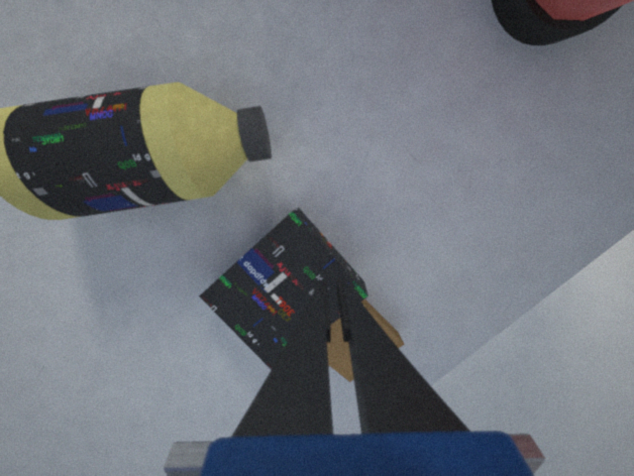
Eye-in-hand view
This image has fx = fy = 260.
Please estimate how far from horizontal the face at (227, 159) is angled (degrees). 48
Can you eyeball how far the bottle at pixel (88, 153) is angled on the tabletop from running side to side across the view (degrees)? 8
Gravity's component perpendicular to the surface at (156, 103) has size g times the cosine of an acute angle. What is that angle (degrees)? 39
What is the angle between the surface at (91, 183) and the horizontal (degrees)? 22
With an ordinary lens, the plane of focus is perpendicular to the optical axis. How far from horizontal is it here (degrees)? 22
